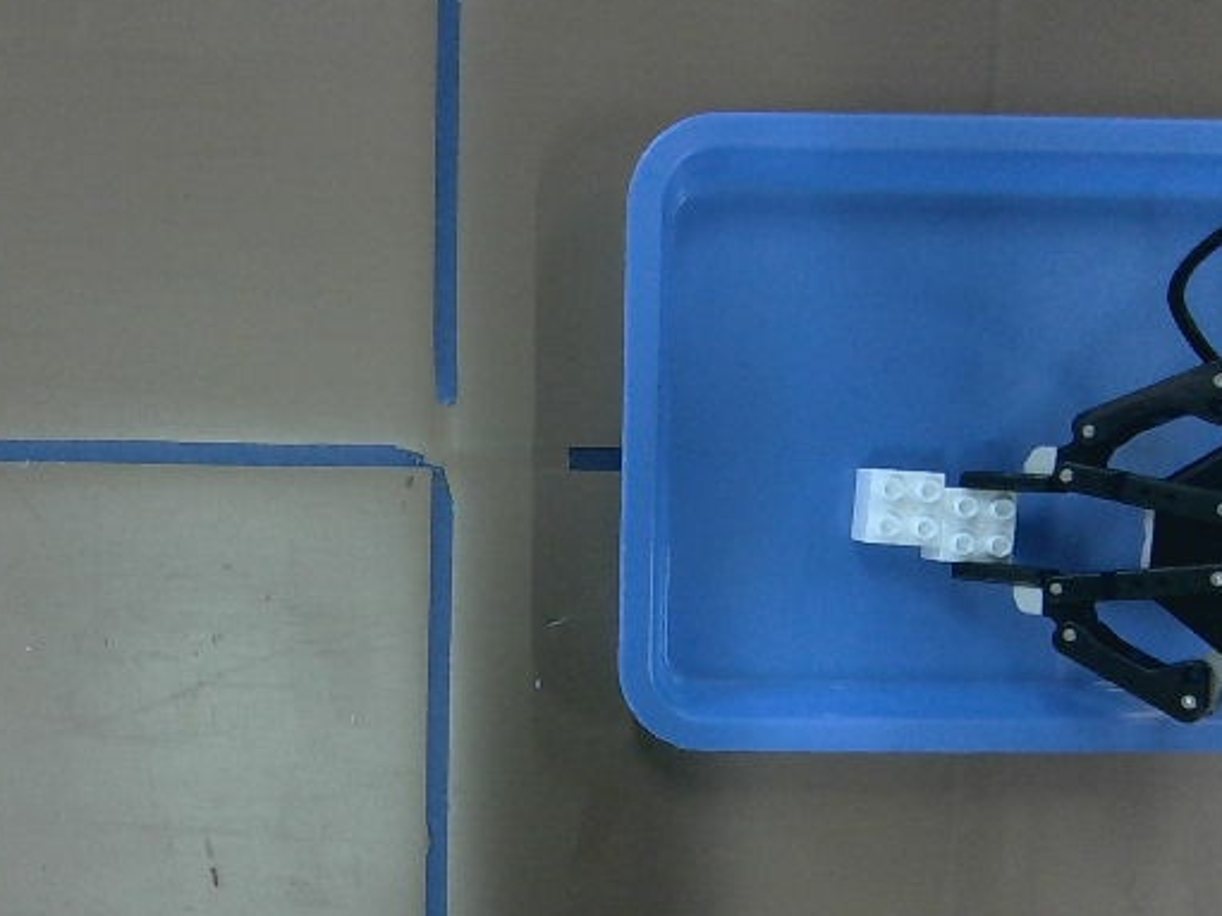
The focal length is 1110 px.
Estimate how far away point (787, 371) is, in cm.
49.2
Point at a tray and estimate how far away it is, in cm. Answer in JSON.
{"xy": [909, 292], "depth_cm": 48.9}
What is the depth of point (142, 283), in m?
0.490
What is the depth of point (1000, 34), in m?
0.481
